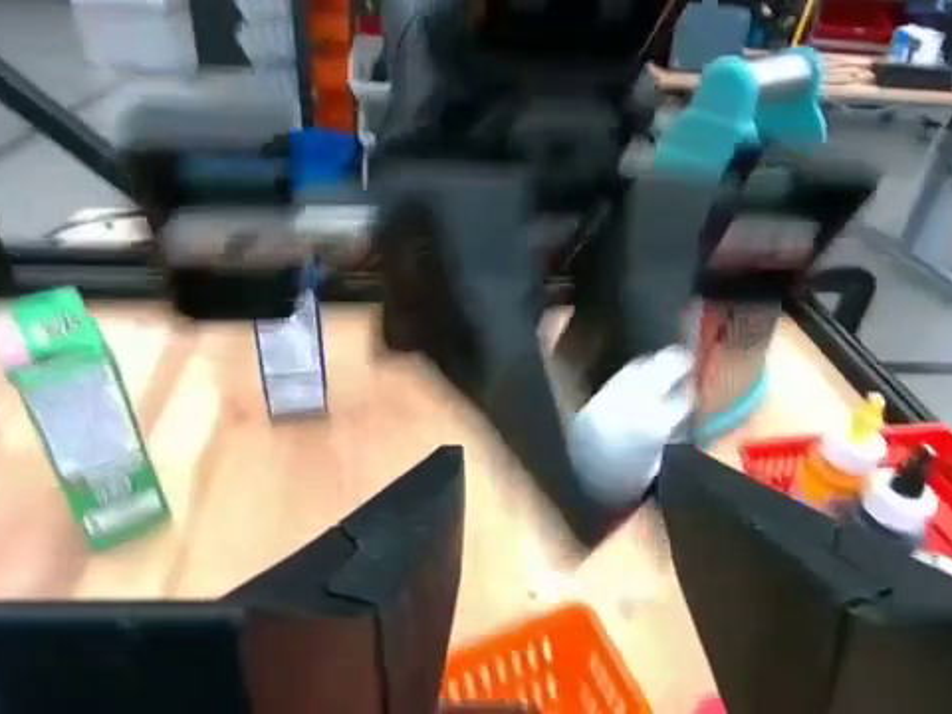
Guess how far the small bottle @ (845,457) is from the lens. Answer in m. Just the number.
0.324

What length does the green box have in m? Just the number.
0.137

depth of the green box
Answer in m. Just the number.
0.299

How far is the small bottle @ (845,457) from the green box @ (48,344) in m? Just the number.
0.392

